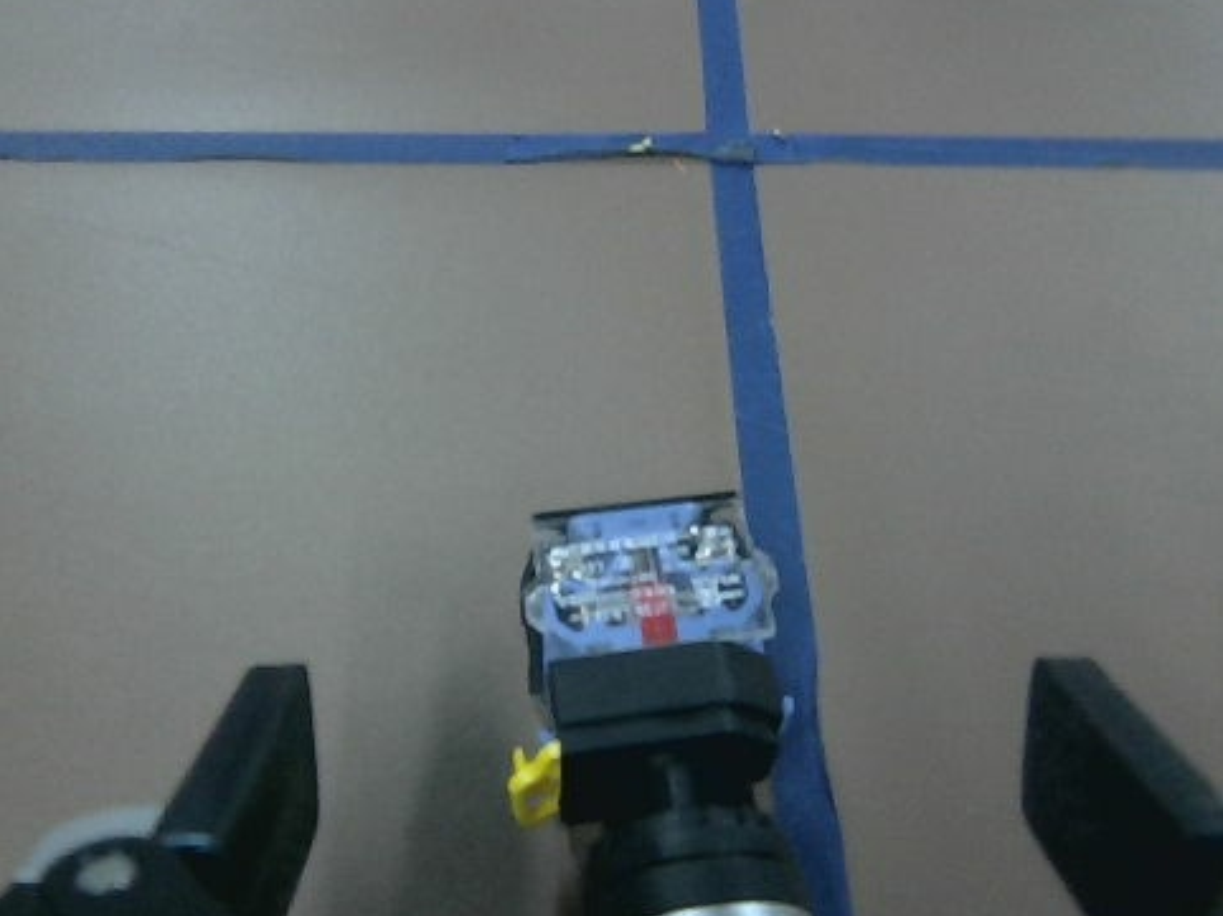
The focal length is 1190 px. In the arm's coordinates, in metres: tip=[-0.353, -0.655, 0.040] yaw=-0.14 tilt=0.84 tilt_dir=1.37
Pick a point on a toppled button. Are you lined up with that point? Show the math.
Toppled button: pixel (658, 683)
Where the gripper would land if lowered vertically: (666, 698)
Gap right in the image ~ -0.001 m
Gap up in the image ~ 0.003 m
Image right, in the arm's axes = (cos(yaw), sin(yaw)) = (cos(-0.14), sin(-0.14)) = (0.990, -0.140)
Image up, in the arm's axes = (-sin(yaw), cos(yaw)) = (0.140, 0.990)
Move = gap right * image right + gap up * image up = -0.001 * (0.990, -0.140) + 0.003 * (0.140, 0.990) = (-0.001, 0.003) m
Goal = tip + move = (-0.353, -0.655) + (-0.001, 0.003) = (-0.354, -0.652) m
Distance to move = sqrt((-0.001)**2 + 0.003**2) = 0.003 m
Lined up (within 0.02 m)? 0.003 < 0.02, so yes
